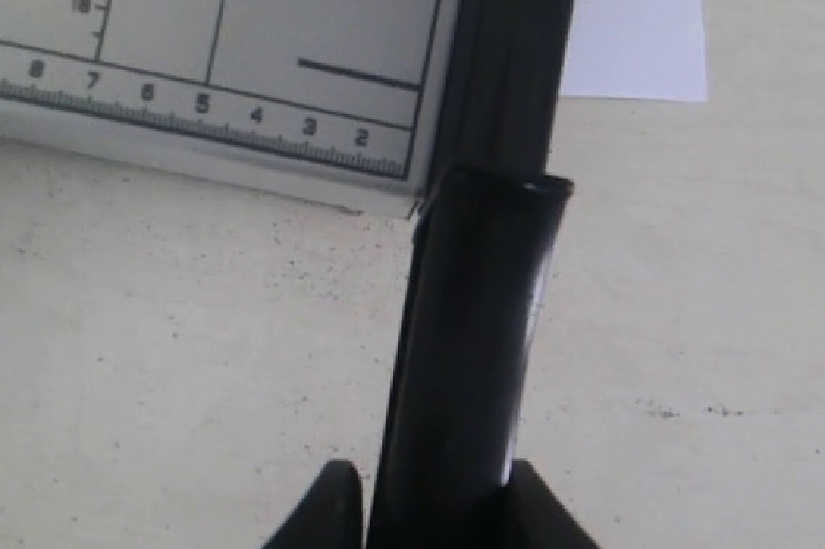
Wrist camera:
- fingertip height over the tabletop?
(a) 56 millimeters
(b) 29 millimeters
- a
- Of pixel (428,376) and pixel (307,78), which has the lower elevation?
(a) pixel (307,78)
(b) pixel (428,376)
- a
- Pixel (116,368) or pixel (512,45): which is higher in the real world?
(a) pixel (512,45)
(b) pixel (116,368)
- a
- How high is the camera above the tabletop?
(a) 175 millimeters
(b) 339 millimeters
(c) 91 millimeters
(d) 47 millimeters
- a
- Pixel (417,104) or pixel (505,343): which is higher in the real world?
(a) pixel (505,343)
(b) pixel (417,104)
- a
